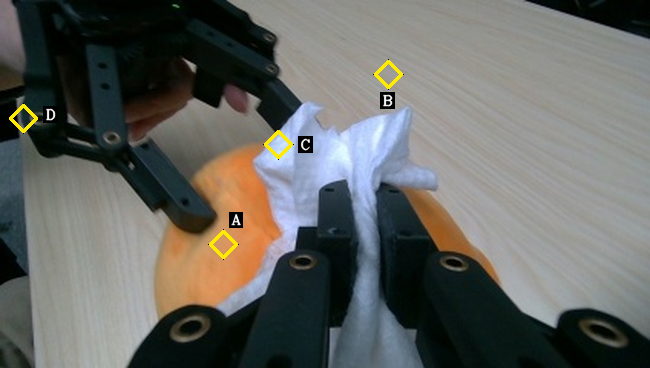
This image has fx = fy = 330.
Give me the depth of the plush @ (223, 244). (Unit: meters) approx. 0.099m
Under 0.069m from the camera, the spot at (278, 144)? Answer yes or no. no
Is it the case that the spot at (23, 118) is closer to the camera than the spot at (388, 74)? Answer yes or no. yes
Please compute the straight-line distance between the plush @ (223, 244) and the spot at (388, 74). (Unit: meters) approx. 0.296m
